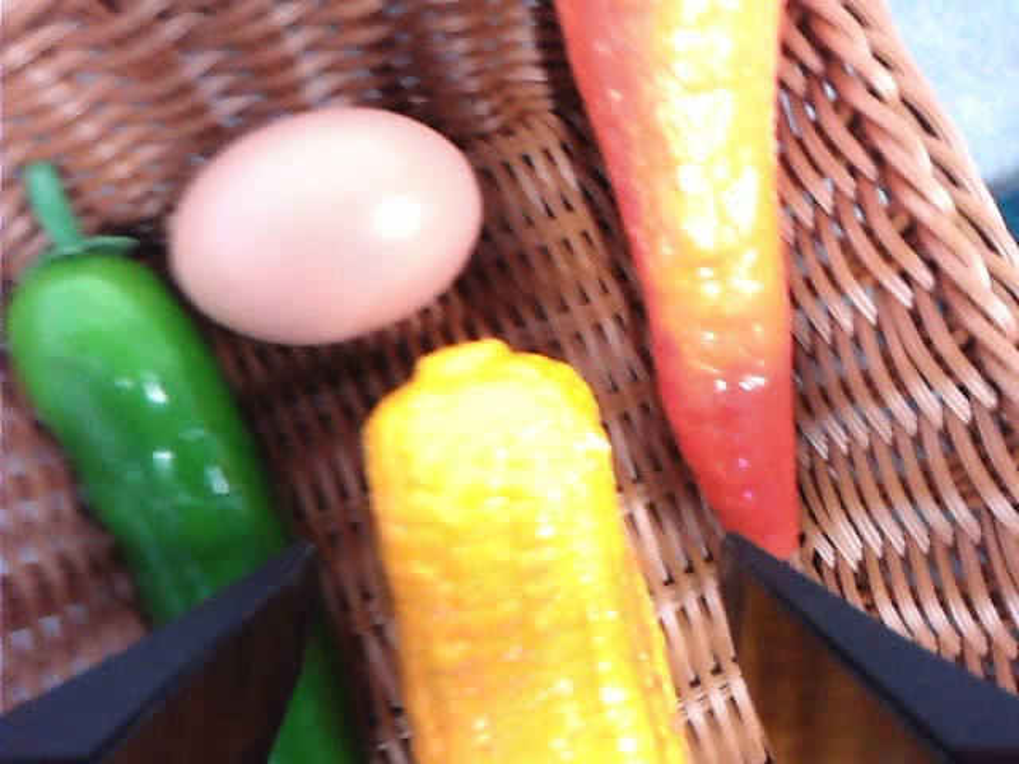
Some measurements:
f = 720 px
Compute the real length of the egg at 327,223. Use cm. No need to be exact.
6
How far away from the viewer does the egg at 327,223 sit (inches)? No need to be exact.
5
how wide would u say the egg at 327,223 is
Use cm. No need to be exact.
4
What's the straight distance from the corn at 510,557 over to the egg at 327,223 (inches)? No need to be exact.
3
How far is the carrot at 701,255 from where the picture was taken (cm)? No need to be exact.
13
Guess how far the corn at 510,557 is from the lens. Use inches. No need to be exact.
4
